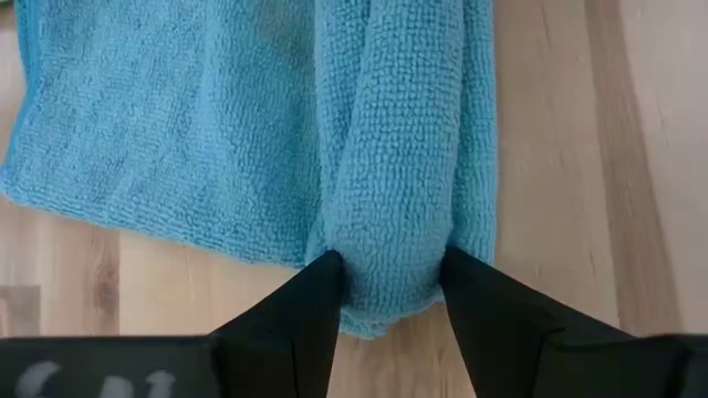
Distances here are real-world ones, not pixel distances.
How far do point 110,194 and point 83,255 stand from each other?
0.111 feet

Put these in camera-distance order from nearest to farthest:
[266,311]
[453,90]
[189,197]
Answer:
[266,311]
[453,90]
[189,197]

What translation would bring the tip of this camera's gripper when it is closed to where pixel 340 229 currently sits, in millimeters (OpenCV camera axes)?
(-15, -12, -10)

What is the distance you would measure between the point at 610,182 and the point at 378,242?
2.58 inches

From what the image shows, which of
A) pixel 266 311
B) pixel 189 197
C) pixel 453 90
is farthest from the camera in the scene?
pixel 189 197

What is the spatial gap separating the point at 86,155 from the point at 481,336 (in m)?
0.157

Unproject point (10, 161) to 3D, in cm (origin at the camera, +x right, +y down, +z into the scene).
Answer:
(-14.5, -1.7, 14.8)

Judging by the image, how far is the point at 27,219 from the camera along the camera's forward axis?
0.516 feet

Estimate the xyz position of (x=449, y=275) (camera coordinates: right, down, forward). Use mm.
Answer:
(25, 20, 96)

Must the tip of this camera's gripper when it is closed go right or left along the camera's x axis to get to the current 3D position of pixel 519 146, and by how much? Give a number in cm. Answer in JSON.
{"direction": "right", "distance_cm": 3.7}

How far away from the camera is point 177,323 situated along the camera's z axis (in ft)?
0.437

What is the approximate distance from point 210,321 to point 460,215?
9.6cm

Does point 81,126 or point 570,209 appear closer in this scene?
point 570,209

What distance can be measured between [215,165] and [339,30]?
6.0 centimetres

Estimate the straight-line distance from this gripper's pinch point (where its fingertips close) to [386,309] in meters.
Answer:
0.015

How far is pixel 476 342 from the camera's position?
8.2cm

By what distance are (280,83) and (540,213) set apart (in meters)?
0.090

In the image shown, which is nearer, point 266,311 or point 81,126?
point 266,311

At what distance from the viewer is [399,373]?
0.110 m

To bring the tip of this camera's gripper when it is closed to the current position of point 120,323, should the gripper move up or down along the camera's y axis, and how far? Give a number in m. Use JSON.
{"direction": "down", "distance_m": 0.029}

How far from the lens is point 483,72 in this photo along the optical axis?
0.103m

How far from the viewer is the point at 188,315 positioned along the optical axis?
13.2 centimetres

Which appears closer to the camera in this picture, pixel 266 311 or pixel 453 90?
pixel 266 311

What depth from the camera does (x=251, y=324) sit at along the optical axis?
62 millimetres

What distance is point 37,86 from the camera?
5.87 inches

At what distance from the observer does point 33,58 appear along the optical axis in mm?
151

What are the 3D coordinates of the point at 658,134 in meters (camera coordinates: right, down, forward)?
(0.081, -0.018, 0.095)
